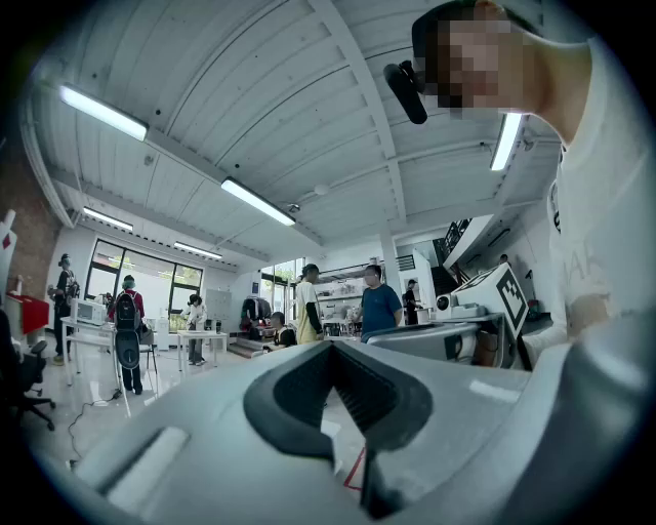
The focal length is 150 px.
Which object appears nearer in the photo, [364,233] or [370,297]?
[370,297]

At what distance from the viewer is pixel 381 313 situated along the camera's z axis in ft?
5.810

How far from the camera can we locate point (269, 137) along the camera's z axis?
4.397ft

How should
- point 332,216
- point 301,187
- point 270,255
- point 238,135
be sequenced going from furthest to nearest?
point 270,255 → point 332,216 → point 301,187 → point 238,135

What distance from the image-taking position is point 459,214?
2434 millimetres

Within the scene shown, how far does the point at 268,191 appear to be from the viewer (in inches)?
82.97

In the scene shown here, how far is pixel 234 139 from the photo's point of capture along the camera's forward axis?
4.174ft

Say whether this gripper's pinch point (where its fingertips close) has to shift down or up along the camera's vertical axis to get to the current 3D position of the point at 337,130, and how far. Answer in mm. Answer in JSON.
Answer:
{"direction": "up", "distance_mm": 1439}

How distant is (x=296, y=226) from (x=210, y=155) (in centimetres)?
185.5

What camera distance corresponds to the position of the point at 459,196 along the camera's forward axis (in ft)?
7.240

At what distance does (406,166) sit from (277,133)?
1644mm

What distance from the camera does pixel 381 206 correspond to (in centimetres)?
260.3

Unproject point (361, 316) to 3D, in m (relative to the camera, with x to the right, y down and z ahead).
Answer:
(0.497, 0.857, 2.361)

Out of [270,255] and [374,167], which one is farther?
[270,255]

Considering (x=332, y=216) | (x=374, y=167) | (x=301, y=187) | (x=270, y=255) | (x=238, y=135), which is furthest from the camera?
(x=270, y=255)

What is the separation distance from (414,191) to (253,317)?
6100mm

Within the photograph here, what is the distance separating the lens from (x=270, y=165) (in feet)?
5.559

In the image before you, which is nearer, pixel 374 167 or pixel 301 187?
pixel 374 167

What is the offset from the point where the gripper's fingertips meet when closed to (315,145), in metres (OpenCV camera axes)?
(-0.175, -1.375, 1.380)

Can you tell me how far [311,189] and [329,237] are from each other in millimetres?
1598

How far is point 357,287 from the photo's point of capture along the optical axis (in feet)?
8.814

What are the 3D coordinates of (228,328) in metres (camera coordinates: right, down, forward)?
(-3.431, 2.228, 4.430)

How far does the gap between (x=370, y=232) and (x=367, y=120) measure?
84.38 inches

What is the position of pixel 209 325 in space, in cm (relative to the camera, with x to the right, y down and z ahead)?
(-370.3, 194.2, 386.3)

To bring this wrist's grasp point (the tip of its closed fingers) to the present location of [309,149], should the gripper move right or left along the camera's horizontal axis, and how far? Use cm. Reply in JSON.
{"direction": "left", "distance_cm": 24.9}

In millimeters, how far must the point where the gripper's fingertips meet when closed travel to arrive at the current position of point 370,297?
1924

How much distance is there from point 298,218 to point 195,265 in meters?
4.123
